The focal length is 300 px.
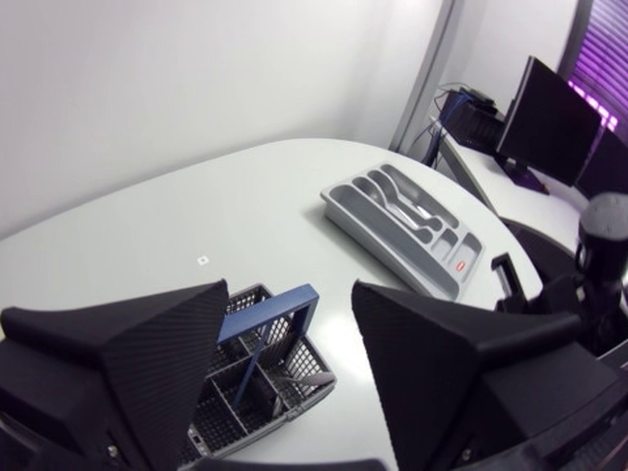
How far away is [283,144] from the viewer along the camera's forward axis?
814 millimetres

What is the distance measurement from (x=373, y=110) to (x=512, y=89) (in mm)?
1306

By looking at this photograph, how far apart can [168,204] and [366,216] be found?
1.399 feet

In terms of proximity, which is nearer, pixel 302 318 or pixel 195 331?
pixel 195 331

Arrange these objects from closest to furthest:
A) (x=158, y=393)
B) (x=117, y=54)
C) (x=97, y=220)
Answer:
(x=158, y=393) → (x=117, y=54) → (x=97, y=220)

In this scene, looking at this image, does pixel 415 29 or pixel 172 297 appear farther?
pixel 415 29

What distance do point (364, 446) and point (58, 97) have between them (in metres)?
0.73

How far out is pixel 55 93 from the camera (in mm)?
314

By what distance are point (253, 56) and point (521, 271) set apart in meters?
0.91

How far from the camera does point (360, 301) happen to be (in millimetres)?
107

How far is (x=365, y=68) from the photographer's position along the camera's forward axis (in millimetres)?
907

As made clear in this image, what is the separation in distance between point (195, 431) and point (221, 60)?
2.159 feet

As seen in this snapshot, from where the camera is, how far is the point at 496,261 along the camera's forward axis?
259 millimetres

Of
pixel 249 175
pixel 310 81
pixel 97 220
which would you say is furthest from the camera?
pixel 310 81

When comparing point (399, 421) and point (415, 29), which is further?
point (415, 29)

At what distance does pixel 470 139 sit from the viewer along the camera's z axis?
3.944ft

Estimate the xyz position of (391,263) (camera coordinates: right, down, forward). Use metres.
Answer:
(0.151, 0.056, 0.561)

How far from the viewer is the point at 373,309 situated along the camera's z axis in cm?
9.4

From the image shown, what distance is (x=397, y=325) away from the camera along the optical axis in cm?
7.5

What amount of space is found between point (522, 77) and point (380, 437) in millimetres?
1253

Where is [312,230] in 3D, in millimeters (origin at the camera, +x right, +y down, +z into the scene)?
(-4, -9, 603)

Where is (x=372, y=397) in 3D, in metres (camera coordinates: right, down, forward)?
(0.090, 0.242, 0.392)

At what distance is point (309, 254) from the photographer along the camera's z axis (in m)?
0.56
